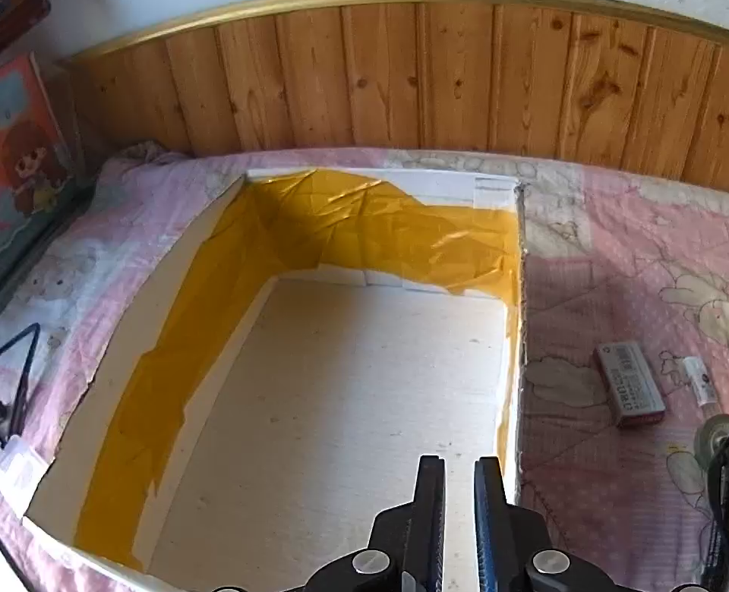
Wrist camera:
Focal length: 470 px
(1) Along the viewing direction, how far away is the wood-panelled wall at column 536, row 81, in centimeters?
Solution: 50.5 centimeters.
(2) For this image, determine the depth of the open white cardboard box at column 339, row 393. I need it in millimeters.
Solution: 345 millimeters.
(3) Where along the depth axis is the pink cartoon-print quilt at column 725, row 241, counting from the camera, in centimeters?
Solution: 42.2 centimeters.
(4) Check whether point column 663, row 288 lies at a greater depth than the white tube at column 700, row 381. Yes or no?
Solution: Yes.
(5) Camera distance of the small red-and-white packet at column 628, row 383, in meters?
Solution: 0.296 meters.
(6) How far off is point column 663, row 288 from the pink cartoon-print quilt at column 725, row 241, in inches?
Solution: 5.9 inches.
